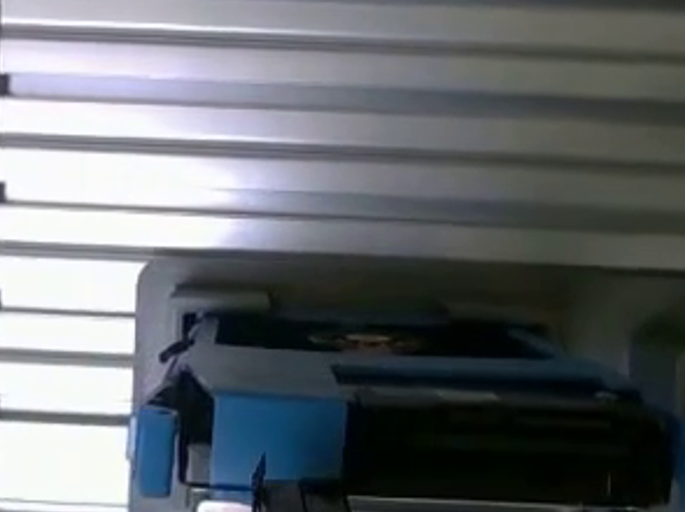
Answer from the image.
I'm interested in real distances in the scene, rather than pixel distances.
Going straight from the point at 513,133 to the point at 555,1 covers 2 inches.
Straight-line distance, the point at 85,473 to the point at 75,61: 6 inches.
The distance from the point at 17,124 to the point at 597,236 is 9 inches.
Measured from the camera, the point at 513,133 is 13 inches away.
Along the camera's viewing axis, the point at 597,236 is 14 inches out.
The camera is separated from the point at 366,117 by 13 inches.
